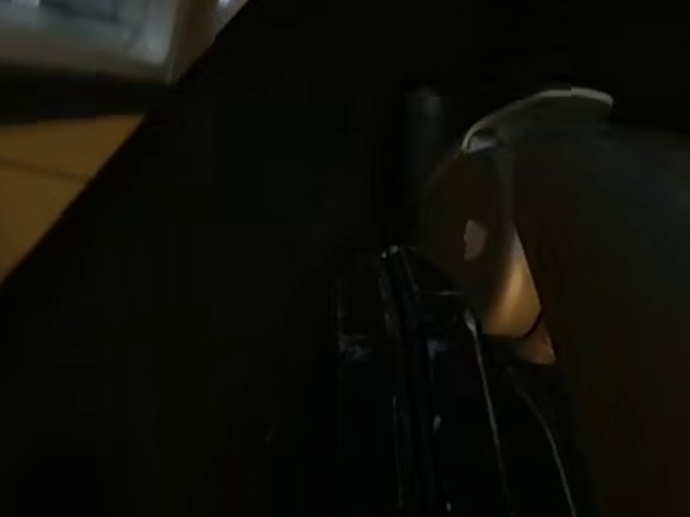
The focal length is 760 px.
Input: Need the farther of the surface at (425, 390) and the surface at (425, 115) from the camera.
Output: surface at (425, 115)
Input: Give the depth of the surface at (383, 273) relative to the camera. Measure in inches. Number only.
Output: 4
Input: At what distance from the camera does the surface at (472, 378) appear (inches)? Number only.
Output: 3
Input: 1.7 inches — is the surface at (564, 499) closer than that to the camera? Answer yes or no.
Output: no
